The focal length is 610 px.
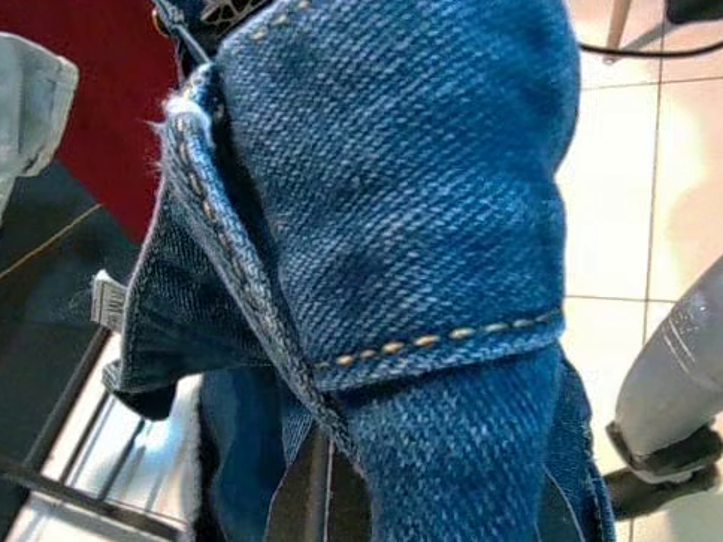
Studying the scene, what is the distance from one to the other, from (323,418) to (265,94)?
0.035m

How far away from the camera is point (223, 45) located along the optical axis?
67 millimetres

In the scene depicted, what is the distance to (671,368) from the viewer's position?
0.464 m

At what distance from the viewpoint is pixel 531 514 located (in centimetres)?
6.0

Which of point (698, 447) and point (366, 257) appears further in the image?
point (698, 447)

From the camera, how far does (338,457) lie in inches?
2.99

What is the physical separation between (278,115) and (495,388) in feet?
0.117

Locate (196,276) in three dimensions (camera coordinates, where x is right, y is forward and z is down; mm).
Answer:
(-28, 102, 1)

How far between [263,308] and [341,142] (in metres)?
0.020

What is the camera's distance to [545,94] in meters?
0.066

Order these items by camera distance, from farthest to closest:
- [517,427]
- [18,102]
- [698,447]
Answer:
1. [18,102]
2. [698,447]
3. [517,427]

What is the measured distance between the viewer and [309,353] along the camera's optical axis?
65mm

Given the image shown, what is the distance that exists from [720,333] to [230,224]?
1.439 feet

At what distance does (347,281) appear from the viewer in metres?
0.061

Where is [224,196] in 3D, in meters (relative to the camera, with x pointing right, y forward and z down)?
(-0.015, 0.068, -0.008)

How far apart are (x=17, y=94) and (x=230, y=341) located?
82.2 centimetres

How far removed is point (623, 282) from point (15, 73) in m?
0.967

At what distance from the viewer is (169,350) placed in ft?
0.407

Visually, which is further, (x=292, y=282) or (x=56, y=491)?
(x=56, y=491)

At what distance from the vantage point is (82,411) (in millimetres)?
1161

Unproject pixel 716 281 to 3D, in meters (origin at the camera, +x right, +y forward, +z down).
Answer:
(0.247, 0.418, 0.008)

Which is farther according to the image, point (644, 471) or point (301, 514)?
point (644, 471)

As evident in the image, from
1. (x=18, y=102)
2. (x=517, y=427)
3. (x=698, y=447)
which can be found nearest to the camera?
(x=517, y=427)
